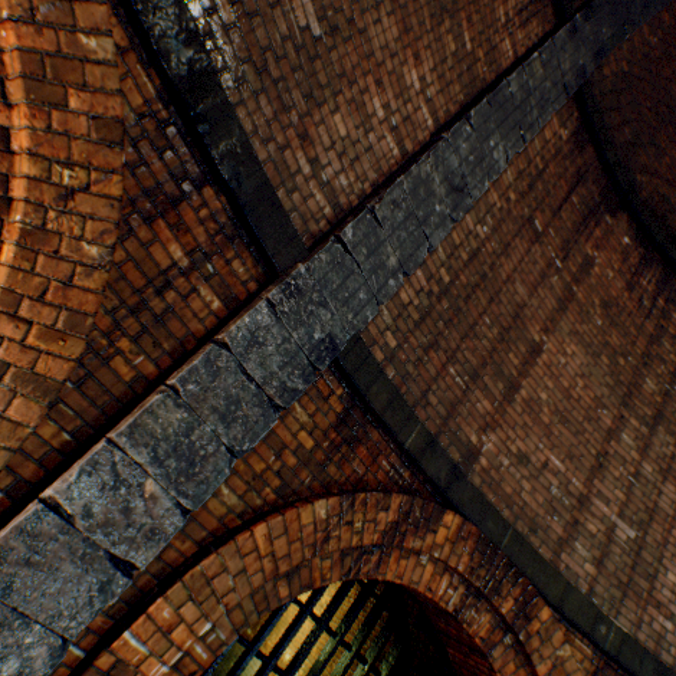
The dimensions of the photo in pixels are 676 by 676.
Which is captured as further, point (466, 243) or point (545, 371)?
point (545, 371)

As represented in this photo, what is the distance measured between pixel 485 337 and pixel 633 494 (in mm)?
2497

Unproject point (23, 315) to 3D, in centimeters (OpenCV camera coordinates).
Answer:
(-139, -9, 212)

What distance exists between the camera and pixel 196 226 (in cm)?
276

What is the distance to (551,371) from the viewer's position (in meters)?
4.94

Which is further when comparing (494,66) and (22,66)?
(494,66)

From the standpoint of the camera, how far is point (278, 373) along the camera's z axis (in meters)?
2.98

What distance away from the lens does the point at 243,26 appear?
2765 millimetres

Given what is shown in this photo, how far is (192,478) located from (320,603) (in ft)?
26.6

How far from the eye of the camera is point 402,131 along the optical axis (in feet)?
12.7

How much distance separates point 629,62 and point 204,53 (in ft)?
22.0

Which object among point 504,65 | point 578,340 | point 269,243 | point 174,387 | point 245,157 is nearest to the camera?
point 174,387

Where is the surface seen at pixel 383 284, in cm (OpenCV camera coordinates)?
(35, -41, 355)

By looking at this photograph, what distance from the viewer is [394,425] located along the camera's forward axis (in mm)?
3684

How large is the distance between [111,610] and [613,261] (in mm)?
6418

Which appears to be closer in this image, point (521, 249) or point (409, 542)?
point (409, 542)

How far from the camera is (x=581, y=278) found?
5.53m

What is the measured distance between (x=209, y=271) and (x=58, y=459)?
1.29m

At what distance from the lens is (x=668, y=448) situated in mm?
5240

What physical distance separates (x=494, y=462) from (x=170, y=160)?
3.67 meters

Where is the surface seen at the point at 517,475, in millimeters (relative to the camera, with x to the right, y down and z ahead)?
(1770, 1362, 4408)

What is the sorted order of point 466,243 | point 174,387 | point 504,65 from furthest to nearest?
point 504,65 > point 466,243 > point 174,387

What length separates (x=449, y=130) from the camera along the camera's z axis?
13.1 feet
